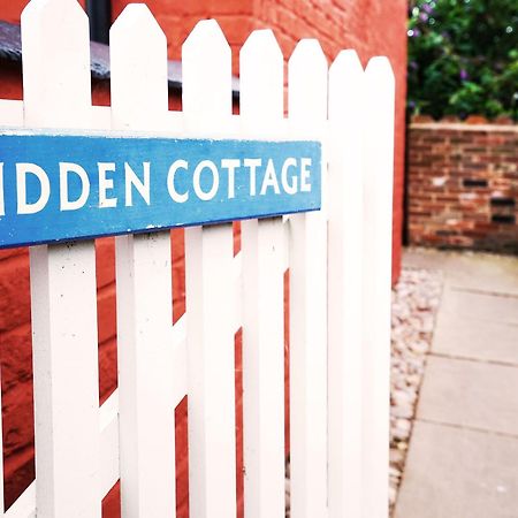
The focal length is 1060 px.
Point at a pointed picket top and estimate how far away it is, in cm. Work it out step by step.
Position in the image: (137, 68)
Opposite edges: (137, 4), (141, 128)
Size in pixels = √((141 - 137)² + (128 - 4)²) = 124 px
Actual size ≈ 12.5 cm
Depth = focal length × actual size / size in pixels = 1060 × 12.5 / 124 = 106.9 cm
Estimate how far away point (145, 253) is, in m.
1.103
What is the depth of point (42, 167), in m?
0.973
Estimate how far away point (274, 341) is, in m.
1.323
